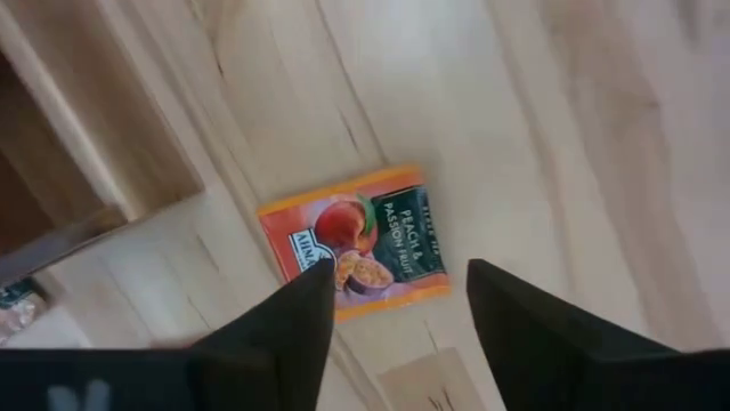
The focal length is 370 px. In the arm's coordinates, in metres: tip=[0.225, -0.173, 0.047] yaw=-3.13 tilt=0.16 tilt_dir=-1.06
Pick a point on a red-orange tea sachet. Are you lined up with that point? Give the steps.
Red-orange tea sachet: at (356, 242)
Spot straight below the gripper: (400, 223)
Offset right in the picture ≈ -0.019 m
Offset up in the picture ≈ -0.010 m
Picture right, in the arm's axes = (cos(yaw), sin(yaw)) = (cos(-3.13), sin(-3.13)) = (-1.000, -0.012)
Picture up, in the arm's axes = (-sin(yaw), cos(yaw)) = (0.012, -1.000)
Move = offset right * picture right + offset up * picture up = -0.019 * (-1.000, -0.012) + (-0.010) * (0.012, -1.000) = (0.019, 0.010) m
New position = tip + move = (0.225, -0.173) + (0.019, 0.010) = (0.244, -0.163) m
Distance to move = sqrt(0.019^2 + 0.010^2) = 0.021 m
Lined up (within 0.02 m)? 0.021 >= 0.02, so no
